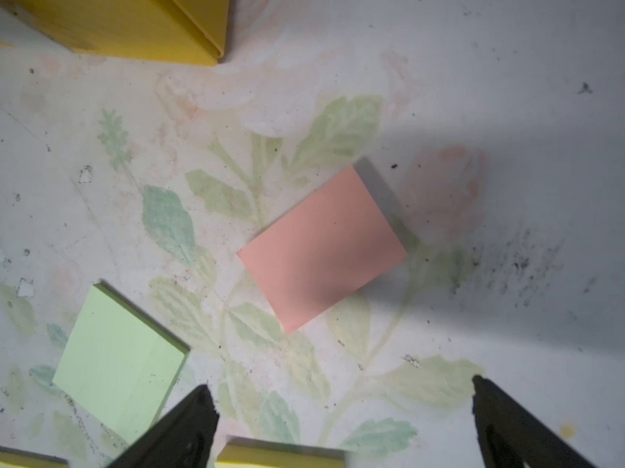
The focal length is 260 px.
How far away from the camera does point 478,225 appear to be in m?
0.13

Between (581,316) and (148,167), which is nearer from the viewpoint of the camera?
(581,316)

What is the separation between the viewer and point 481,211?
0.13 meters

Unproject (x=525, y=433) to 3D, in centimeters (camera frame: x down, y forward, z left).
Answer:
(5.0, 6.4, -5.8)

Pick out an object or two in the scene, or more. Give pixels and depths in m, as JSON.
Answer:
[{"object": "table", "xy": [567, 121], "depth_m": 0.115}]

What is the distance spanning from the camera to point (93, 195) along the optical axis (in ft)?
0.61

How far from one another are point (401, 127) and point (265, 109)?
0.251 ft

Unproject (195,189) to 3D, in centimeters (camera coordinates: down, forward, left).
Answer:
(-2.5, 16.8, 7.0)

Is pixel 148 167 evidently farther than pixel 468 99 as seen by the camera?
Yes

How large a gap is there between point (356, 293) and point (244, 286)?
0.07 m

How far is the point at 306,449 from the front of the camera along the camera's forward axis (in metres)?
0.16

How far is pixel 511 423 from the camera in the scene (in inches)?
2.71

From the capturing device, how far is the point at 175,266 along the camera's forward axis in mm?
174

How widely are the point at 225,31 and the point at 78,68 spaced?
10.9 cm

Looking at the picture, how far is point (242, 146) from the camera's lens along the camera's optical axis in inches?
6.24

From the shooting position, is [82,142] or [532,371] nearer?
[532,371]

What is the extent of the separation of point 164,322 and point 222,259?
0.192ft

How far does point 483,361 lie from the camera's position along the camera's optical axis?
128 mm
